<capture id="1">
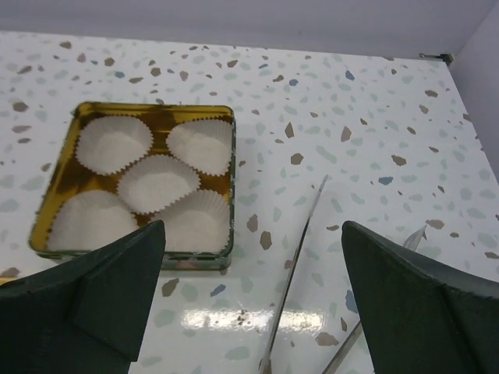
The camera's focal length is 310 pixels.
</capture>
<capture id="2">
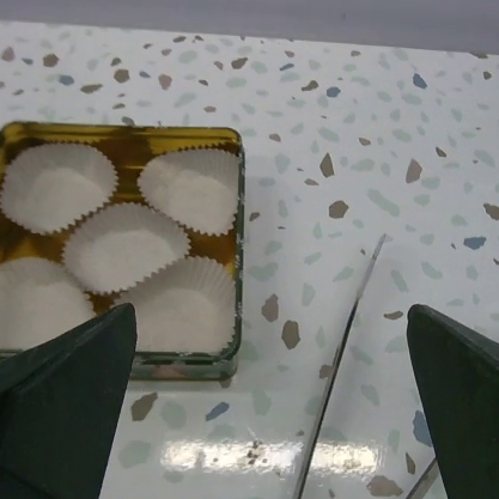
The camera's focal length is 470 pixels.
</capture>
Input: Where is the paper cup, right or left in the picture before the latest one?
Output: left
